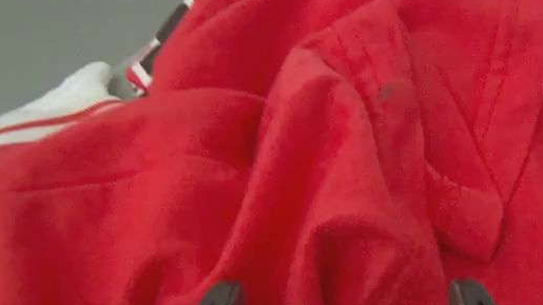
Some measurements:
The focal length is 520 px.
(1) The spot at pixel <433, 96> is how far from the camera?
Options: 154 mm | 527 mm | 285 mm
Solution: 154 mm
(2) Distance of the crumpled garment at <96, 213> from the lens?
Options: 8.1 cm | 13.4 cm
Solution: 13.4 cm
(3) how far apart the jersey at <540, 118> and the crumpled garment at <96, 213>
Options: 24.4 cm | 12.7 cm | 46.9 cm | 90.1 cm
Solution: 12.7 cm
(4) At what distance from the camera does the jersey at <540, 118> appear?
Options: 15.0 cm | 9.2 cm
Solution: 15.0 cm
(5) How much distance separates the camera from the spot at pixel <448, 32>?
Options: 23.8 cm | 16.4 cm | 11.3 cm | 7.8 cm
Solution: 16.4 cm
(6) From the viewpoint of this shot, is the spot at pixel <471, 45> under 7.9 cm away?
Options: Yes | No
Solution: No
